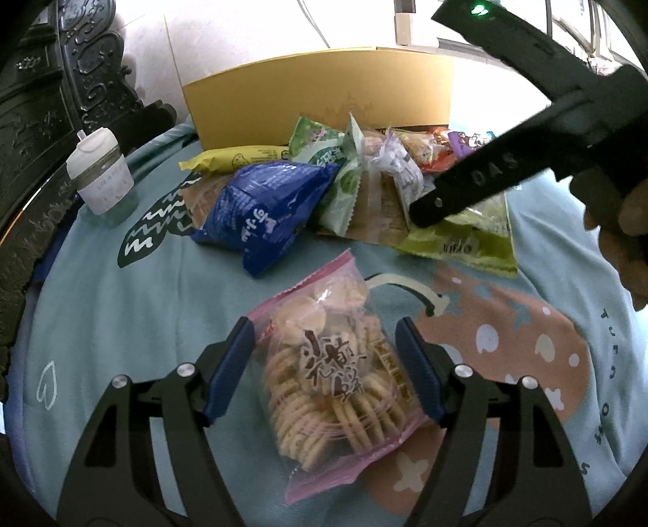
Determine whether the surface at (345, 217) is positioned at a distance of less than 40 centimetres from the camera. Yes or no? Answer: yes
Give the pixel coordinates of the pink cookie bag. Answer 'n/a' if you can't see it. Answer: (335, 377)
